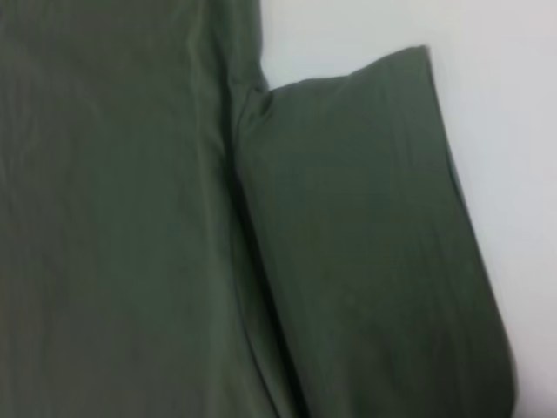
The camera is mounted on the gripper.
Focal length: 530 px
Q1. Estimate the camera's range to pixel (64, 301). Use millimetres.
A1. about 332 mm

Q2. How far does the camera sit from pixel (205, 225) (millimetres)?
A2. about 272 mm

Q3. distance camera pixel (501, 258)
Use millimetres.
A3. about 191 mm

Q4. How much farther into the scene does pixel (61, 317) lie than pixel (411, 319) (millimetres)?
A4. about 127 mm

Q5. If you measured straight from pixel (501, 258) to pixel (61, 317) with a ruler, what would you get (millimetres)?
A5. about 263 mm

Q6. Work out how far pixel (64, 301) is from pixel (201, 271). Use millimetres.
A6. about 115 mm

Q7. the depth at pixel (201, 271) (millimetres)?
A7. about 271 mm

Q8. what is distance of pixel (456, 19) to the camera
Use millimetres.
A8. about 213 mm

